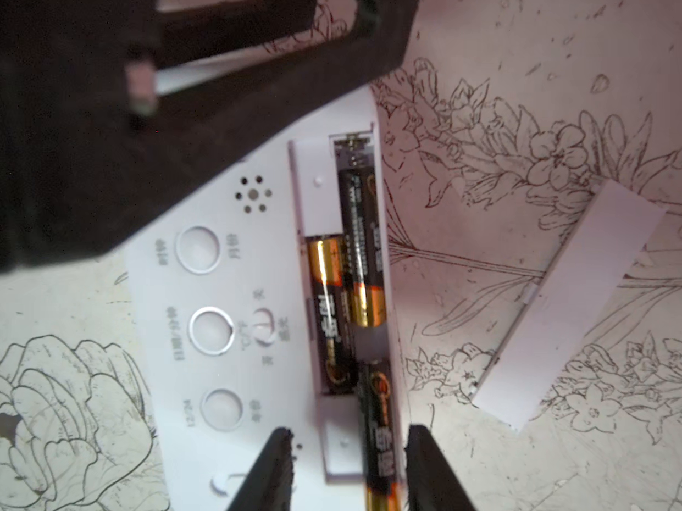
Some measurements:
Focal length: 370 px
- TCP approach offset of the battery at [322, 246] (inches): 1
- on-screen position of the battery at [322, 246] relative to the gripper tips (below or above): above
